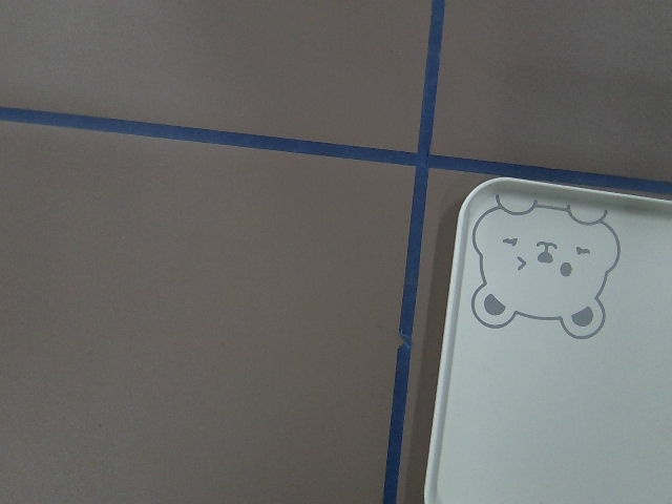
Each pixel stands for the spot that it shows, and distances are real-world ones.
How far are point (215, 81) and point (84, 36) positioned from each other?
102 mm

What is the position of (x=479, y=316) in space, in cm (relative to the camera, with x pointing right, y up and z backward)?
(10.6, -4.6, -36.4)

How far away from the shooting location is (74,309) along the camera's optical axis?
1.164 feet

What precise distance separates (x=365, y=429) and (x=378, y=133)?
0.220 metres

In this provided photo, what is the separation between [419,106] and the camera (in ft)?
1.203

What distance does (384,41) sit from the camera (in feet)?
1.203

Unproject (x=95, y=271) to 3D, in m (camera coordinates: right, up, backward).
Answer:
(-0.176, -0.012, -0.356)

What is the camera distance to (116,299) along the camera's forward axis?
356mm

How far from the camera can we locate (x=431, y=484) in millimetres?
357

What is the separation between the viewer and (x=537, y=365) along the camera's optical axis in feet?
1.198

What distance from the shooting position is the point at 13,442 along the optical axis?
1.152 feet

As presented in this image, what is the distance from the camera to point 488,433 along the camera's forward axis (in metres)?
0.362

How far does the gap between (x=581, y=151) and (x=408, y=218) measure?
141 mm

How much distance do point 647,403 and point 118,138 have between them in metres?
0.442

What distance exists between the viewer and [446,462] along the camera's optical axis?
0.360 meters

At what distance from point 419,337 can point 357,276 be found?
65 mm

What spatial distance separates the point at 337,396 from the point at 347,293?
7.6cm

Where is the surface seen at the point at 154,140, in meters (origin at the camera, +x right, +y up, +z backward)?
(-0.134, 0.084, -0.359)
